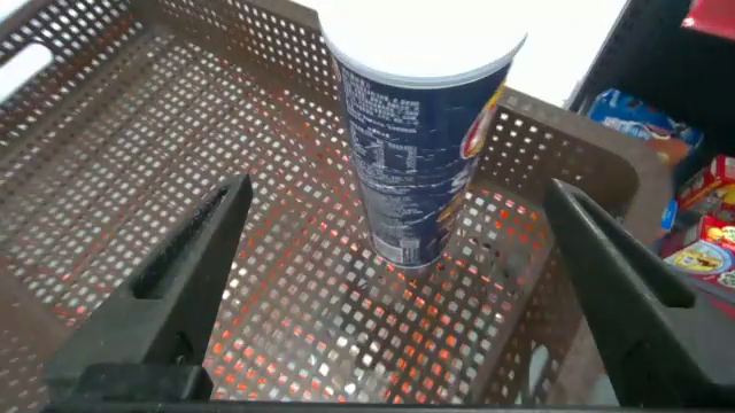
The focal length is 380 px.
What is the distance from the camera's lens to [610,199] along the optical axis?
0.813 ft

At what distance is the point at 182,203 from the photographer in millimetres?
325
